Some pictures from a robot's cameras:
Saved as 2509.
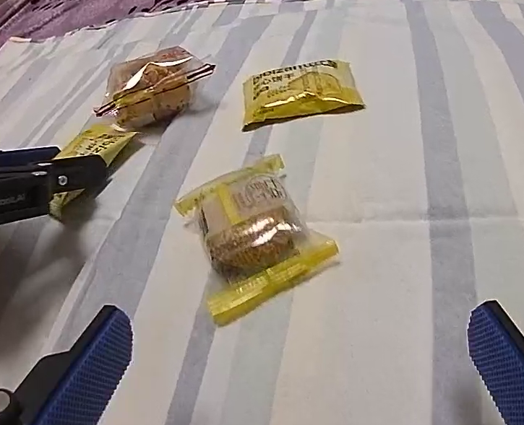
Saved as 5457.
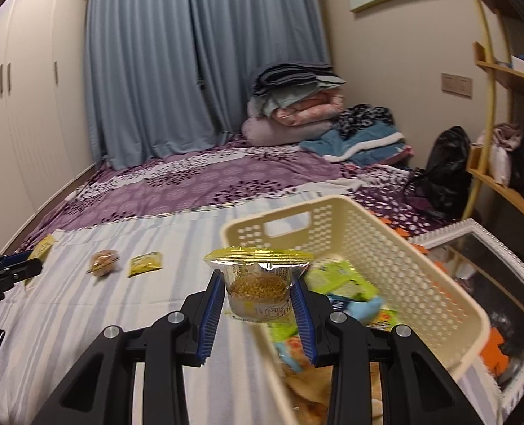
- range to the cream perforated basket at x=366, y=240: 11.1 in
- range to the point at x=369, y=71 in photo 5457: 42.3 in
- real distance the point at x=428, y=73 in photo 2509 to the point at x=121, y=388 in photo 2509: 10.2 in
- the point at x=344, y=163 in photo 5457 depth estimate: 40.5 in
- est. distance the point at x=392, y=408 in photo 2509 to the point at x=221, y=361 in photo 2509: 2.7 in
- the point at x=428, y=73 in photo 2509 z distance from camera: 10.7 in
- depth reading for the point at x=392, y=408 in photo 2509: 5.5 in
